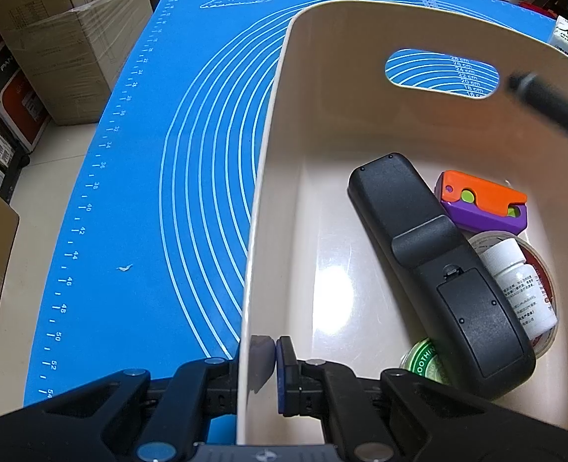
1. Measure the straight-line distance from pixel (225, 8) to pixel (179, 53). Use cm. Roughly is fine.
10
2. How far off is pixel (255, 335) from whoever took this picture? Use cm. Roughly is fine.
10
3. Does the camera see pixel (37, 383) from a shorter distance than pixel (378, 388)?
no
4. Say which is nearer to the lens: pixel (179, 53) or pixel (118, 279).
pixel (118, 279)
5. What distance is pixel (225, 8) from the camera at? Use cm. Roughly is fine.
38
